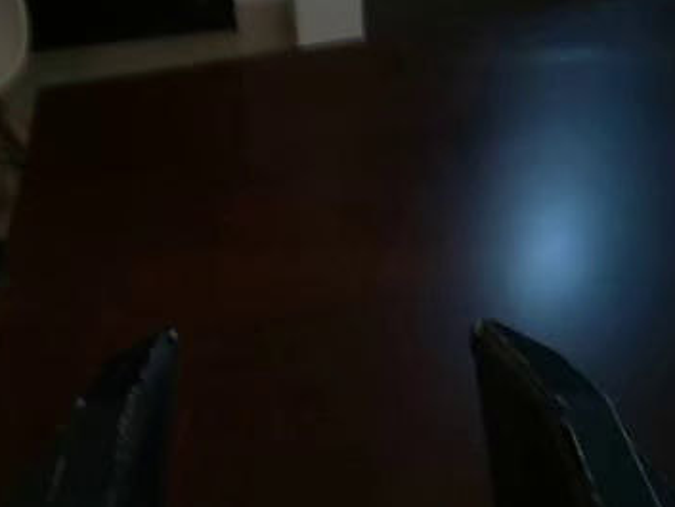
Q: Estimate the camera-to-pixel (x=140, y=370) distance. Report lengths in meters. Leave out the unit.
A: 0.092
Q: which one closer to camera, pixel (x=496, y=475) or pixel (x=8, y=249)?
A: pixel (x=496, y=475)
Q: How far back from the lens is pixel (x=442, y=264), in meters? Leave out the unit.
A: 0.367
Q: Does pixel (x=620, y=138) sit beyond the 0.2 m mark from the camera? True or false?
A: true
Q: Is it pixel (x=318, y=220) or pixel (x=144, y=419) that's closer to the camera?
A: pixel (x=144, y=419)
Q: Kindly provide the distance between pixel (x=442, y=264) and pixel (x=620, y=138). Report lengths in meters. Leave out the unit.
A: 0.143
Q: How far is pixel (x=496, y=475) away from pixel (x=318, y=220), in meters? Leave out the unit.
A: 0.303
